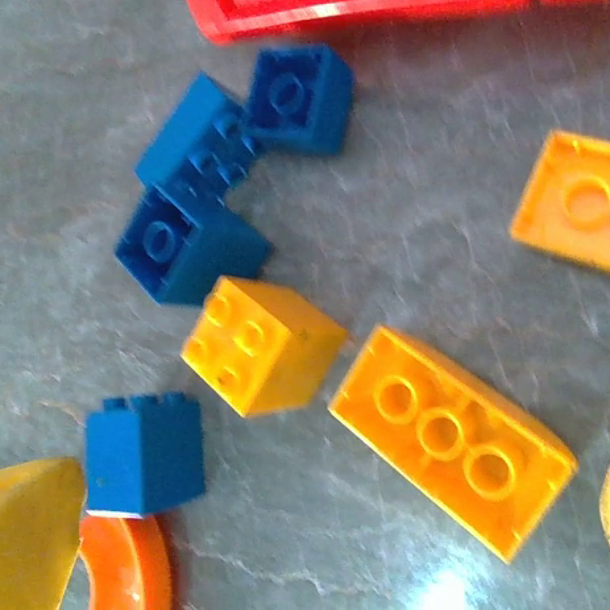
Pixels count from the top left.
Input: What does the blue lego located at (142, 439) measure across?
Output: 0.043 m
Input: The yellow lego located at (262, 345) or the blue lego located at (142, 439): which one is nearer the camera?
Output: the yellow lego
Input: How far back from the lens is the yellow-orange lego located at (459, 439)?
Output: 0.146 m
